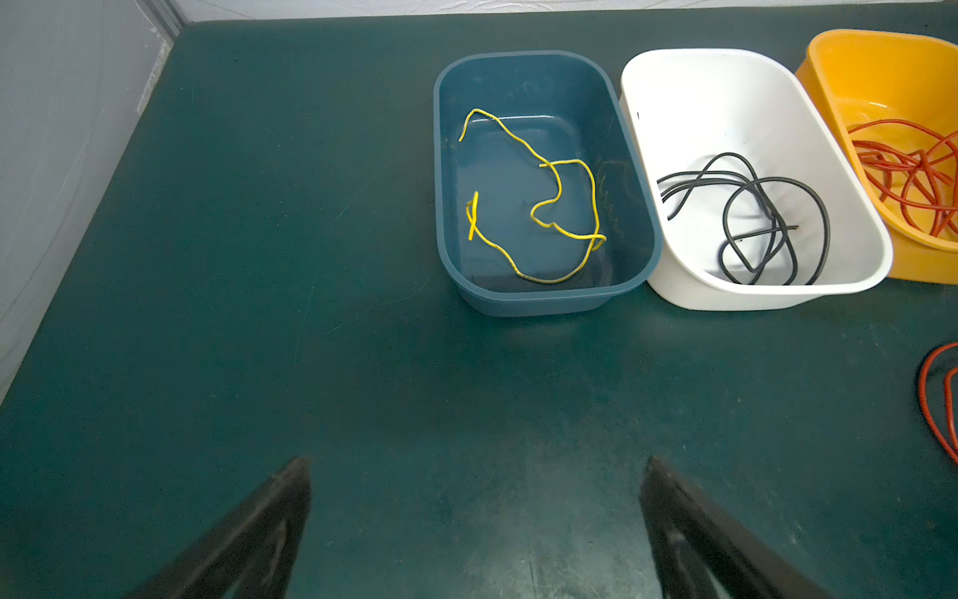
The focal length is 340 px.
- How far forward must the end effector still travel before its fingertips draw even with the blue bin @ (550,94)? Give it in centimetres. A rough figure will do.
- Close to 34cm.
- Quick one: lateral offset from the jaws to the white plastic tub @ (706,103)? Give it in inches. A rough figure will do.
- It comes to 10in right.
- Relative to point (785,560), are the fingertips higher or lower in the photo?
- The fingertips are higher in the photo.
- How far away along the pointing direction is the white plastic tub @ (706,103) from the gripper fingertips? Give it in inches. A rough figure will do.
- Estimated 14in.
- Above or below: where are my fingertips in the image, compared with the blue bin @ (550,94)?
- The fingertips appear below the blue bin @ (550,94) in the image.
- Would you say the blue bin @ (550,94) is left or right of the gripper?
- For the blue bin @ (550,94), it's right.
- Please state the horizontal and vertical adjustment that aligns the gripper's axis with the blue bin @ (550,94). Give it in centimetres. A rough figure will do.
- Move 9cm right and 10cm up.
